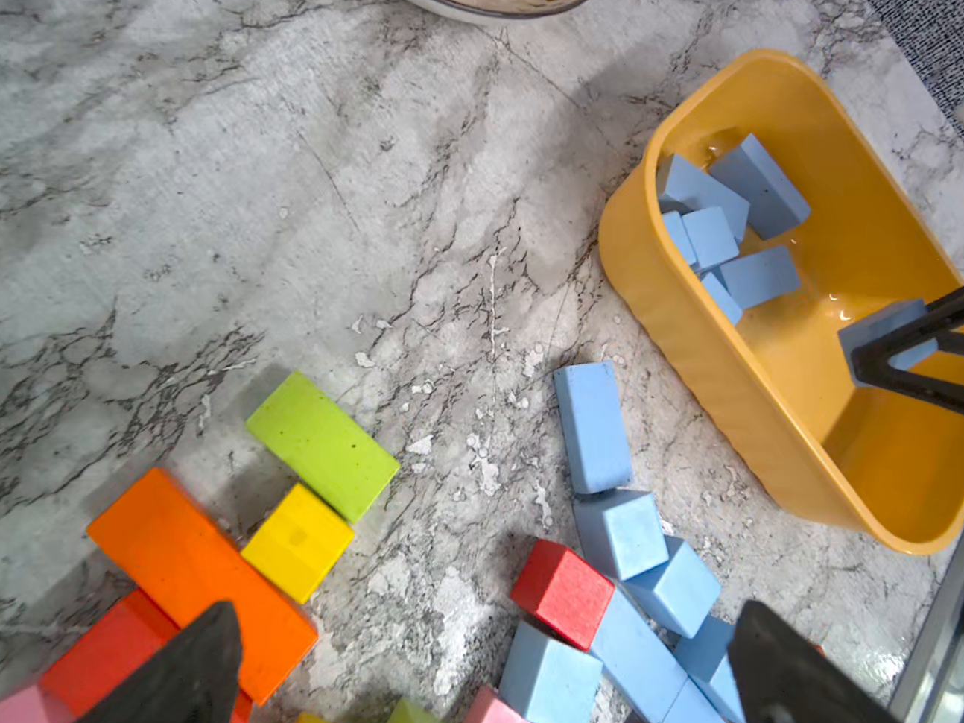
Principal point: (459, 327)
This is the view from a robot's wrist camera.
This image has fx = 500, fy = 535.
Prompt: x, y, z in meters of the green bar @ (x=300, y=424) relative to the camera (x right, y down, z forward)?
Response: [-0.071, 0.031, 0.201]

